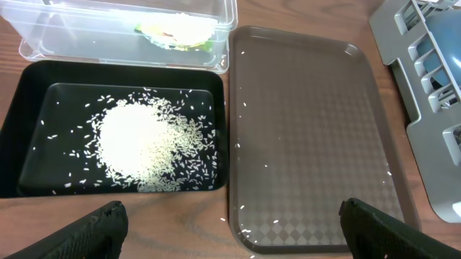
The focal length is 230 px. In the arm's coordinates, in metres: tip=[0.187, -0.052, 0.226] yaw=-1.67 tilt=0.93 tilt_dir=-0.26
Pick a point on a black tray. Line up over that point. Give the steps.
Black tray: at (69, 83)
Going straight down, the gripper lands at: (191, 234)
Gap right in the picture ≈ -0.202 m
Gap up in the picture ≈ 0.204 m
Picture right, in the arm's axes = (cos(yaw), sin(yaw)) = (cos(-1.67), sin(-1.67)) = (-0.099, -0.995)
Picture up, in the arm's axes = (-sin(yaw), cos(yaw)) = (0.995, -0.099)
Move = gap right × picture right + gap up × picture up = -0.202 × (-0.099, -0.995) + 0.204 × (0.995, -0.099) = (0.223, 0.181) m
Goal = tip + move = (0.187, -0.052) + (0.223, 0.181) = (0.410, 0.129) m
Length of the move = √(0.223² + 0.181²) = 0.287 m
Lined up already (within 0.02 m)? 0.287 ≥ 0.02, so no
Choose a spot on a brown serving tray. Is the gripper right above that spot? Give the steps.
Brown serving tray: at (314, 157)
Going straight down, the gripper lands at: (191, 234)
Gap right in the picture ≈ 0.188 m
Gap up in the picture ≈ 0.118 m
Picture right, in the arm's axes = (cos(yaw), sin(yaw)) = (cos(-1.67), sin(-1.67)) = (-0.099, -0.995)
Picture up, in the arm's axes = (-sin(yaw), cos(yaw)) = (0.995, -0.099)
Move = gap right × picture right + gap up × picture up = 0.188 × (-0.099, -0.995) + 0.118 × (0.995, -0.099) = (0.099, -0.199) m
Goal = tip + move = (0.187, -0.052) + (0.099, -0.199) = (0.286, -0.251) m
Length of the move = √(0.099² + (-0.199)²) = 0.222 m
Lined up (within 0.02 m)? 0.222 ≥ 0.02, so no
